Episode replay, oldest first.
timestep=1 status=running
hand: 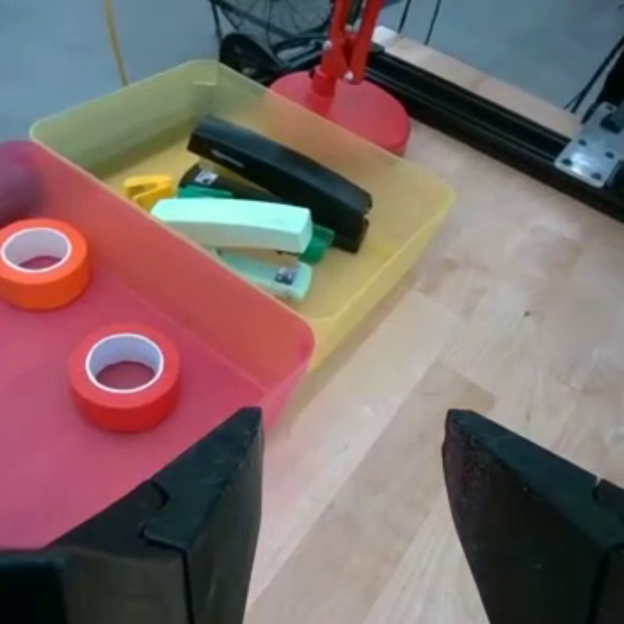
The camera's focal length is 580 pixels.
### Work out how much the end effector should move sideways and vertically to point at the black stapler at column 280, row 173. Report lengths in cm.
left: 2.4, up: 1.6

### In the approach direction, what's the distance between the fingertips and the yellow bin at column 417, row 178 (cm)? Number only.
35.4

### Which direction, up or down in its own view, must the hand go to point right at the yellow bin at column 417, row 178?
up

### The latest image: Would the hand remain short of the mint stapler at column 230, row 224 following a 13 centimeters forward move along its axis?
Yes

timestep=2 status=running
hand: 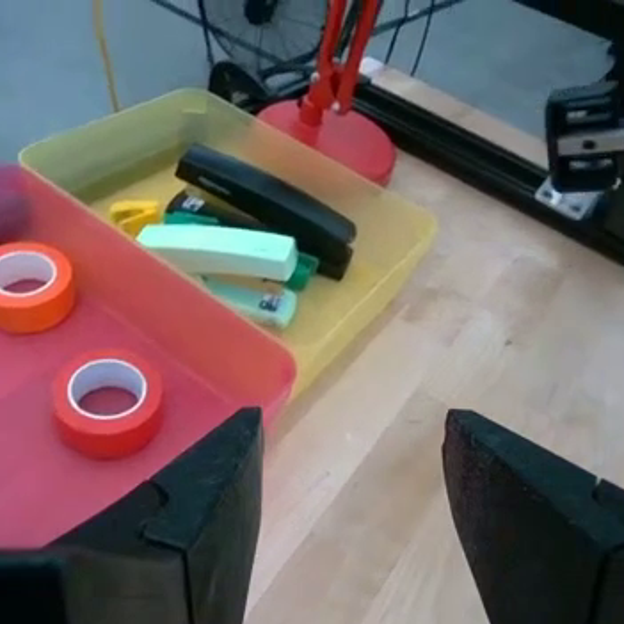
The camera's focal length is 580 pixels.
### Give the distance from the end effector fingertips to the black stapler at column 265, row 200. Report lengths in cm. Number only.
34.8

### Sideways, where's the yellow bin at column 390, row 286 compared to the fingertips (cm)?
right: 5.6

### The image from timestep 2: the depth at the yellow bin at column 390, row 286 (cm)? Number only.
41.0

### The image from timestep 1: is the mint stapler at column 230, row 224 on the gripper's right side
No

